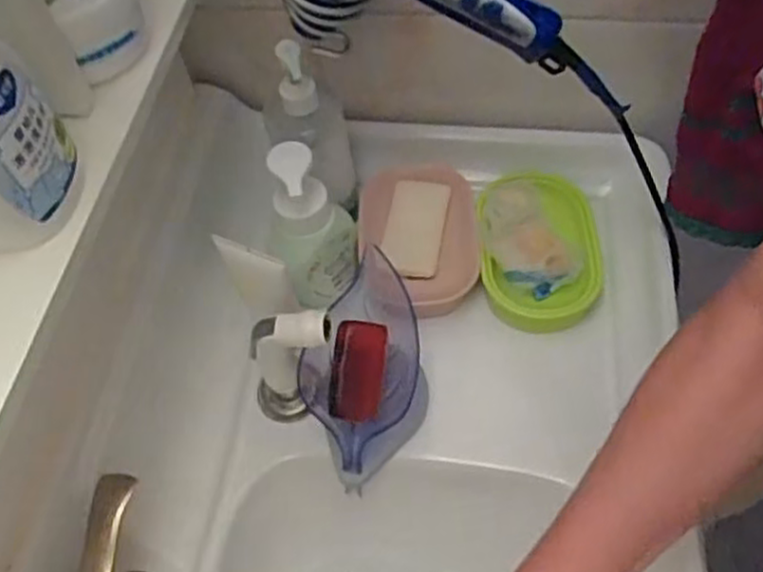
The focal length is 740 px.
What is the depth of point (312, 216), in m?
0.587
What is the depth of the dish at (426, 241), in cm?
67.7
